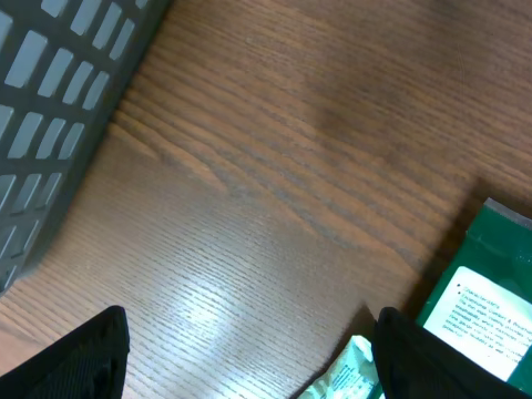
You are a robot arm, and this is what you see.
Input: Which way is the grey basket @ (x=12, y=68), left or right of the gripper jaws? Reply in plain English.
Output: Left!
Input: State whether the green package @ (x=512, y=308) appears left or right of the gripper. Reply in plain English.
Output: My answer: right.
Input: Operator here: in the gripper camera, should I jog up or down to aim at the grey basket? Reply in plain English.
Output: Go up to aim at the grey basket.
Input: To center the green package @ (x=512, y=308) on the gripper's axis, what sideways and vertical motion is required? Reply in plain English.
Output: You'd move 15.5 cm right and 7.6 cm down.
